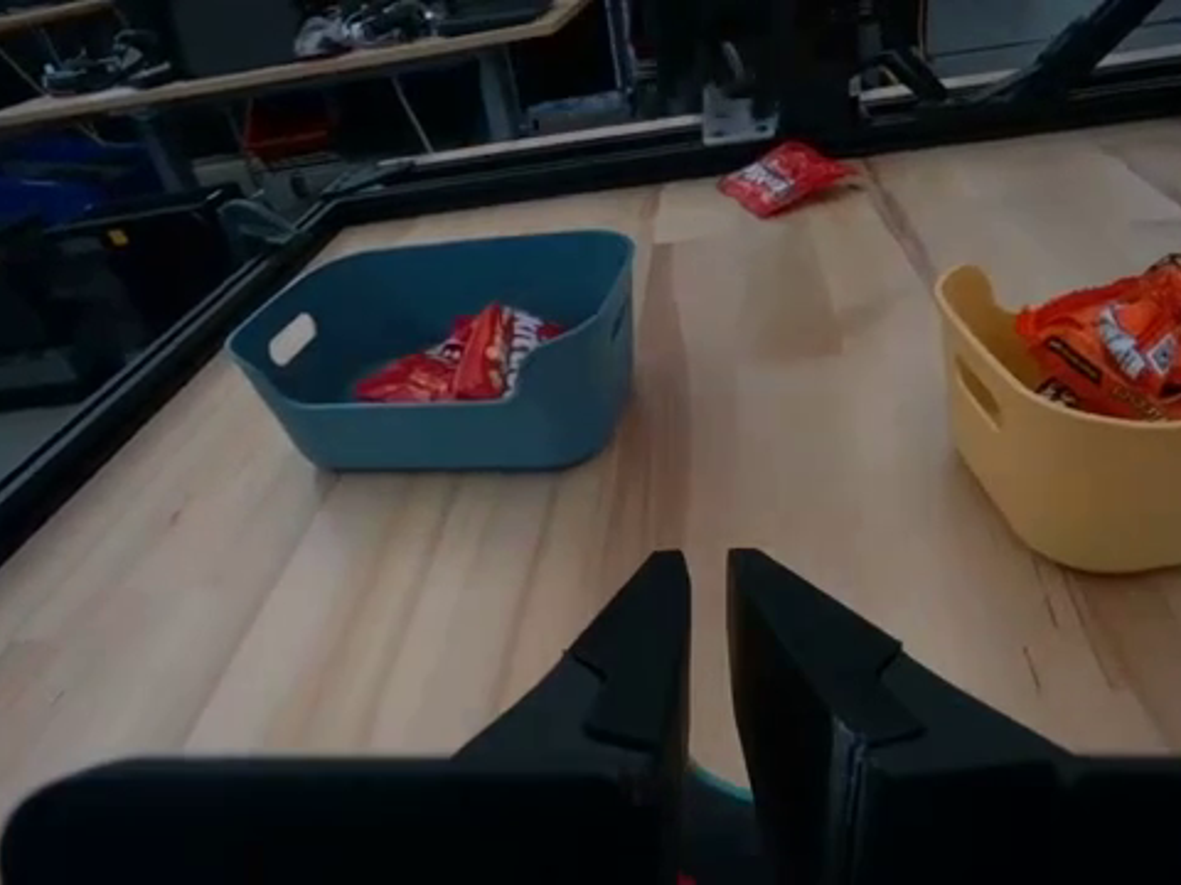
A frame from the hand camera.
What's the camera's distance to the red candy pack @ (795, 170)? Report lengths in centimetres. I'd say 49.9 centimeters.
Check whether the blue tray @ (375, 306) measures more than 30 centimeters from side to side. no
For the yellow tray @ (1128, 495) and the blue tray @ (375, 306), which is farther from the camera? It would be the blue tray.
